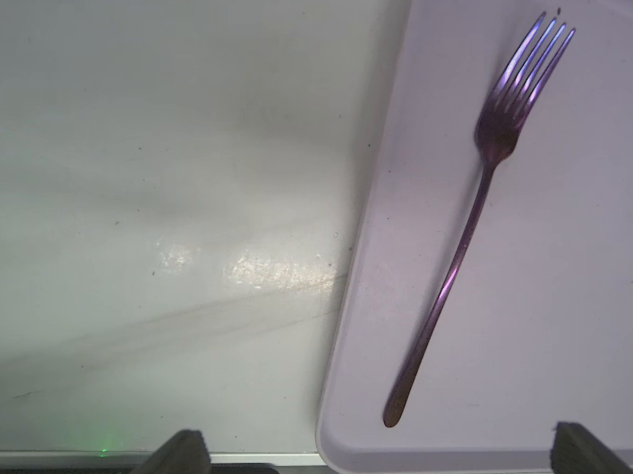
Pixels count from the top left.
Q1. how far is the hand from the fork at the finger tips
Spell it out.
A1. one hundred fifty-eight millimetres

